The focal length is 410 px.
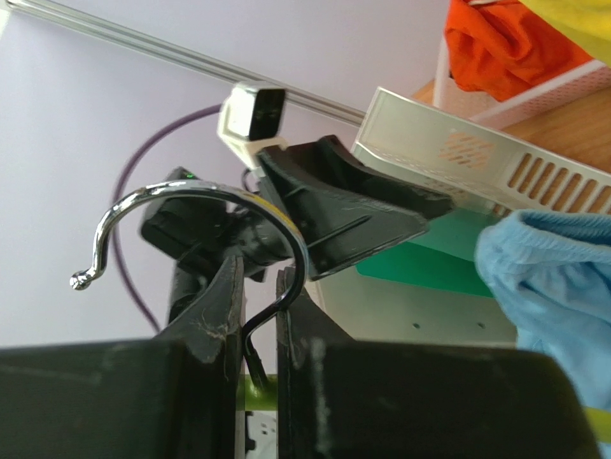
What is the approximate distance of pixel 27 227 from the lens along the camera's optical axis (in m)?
0.795

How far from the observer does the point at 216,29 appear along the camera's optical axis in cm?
90.9

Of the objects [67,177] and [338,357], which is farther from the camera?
[67,177]

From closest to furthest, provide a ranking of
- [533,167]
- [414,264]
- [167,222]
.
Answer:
[167,222], [414,264], [533,167]

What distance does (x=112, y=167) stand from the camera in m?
0.880

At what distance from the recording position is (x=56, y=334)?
2.578 feet

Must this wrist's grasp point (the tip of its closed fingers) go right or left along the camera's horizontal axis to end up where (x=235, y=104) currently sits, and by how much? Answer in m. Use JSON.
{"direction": "left", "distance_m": 0.042}

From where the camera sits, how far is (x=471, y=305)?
0.555 meters

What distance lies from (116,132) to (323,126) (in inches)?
20.63

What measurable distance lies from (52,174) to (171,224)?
0.662 meters

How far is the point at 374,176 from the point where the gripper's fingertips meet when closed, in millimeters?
203

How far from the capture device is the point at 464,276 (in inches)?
18.36

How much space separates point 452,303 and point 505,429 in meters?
0.553

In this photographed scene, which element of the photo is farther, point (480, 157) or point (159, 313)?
point (159, 313)

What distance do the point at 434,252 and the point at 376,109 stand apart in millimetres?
237

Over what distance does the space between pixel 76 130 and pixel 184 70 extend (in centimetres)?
29.8

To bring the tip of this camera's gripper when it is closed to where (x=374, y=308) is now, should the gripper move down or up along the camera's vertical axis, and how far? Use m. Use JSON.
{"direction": "down", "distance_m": 0.082}

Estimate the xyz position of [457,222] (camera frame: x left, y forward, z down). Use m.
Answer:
(-0.197, 0.556, -0.009)

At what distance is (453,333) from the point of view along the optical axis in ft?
1.702

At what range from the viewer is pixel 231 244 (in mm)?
360

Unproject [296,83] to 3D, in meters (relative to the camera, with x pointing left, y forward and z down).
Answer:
(0.025, 1.068, -0.381)

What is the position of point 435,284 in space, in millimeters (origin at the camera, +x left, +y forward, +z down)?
(-138, 454, 59)

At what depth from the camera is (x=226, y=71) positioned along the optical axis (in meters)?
1.010

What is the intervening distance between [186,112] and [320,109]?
0.357 m

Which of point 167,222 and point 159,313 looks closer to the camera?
point 167,222

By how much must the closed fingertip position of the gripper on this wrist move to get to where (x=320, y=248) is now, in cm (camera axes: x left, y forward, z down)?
(-2.5, 14.3, -0.3)

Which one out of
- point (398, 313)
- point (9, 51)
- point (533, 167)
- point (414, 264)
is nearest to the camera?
point (414, 264)
